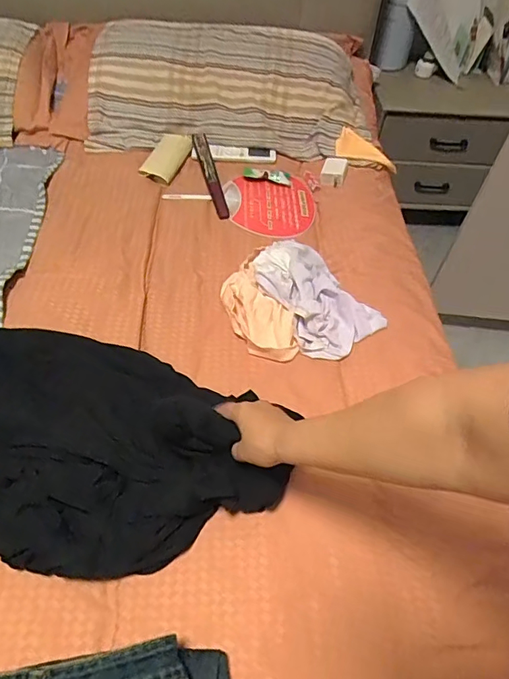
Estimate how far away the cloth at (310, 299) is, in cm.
80.7
